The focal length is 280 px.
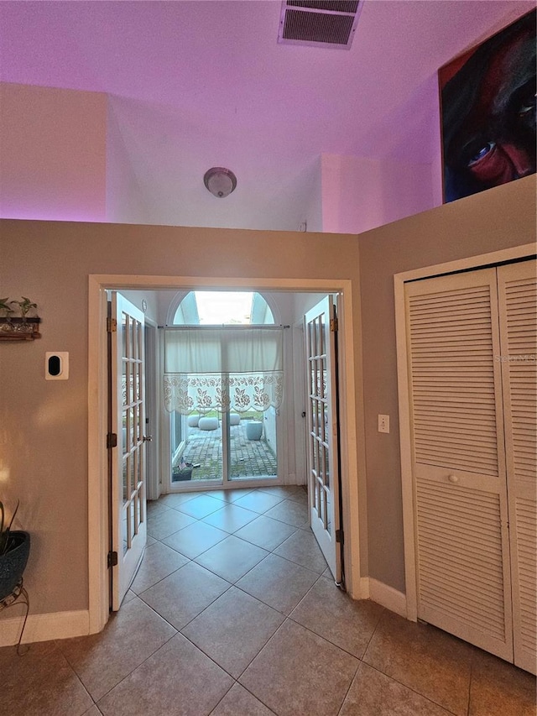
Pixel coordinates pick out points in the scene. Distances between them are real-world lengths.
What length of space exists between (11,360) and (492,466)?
269 cm

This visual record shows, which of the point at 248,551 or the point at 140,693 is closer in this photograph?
the point at 140,693

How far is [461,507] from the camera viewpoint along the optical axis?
1.51 m

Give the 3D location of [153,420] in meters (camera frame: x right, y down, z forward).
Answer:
(-1.39, 0.75, 3.34)

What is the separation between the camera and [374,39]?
1.56m

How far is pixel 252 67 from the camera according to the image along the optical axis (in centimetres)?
168

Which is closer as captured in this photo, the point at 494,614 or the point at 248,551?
the point at 494,614

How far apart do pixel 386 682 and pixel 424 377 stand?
1.51 m

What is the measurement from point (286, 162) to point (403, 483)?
8.80ft

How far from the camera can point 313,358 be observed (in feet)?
8.10

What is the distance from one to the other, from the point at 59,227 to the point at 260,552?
275cm

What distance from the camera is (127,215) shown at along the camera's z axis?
2357mm

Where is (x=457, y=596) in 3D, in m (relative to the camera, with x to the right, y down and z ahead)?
(1.03, 1.30, 1.51)

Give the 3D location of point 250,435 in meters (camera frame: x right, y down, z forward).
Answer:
(-0.26, 1.11, 3.99)

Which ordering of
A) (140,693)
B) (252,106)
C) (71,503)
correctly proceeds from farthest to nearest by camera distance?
(252,106)
(71,503)
(140,693)

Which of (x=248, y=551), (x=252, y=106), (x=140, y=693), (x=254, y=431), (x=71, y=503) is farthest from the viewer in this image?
(x=254, y=431)

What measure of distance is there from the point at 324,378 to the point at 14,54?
2795mm

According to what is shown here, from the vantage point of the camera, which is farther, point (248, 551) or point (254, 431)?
point (254, 431)

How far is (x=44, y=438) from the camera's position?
1.61 meters

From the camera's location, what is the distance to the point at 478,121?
68.8 inches

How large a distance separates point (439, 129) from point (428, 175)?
0.50m

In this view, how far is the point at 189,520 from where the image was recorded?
112 inches

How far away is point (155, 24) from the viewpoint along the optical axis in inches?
57.4
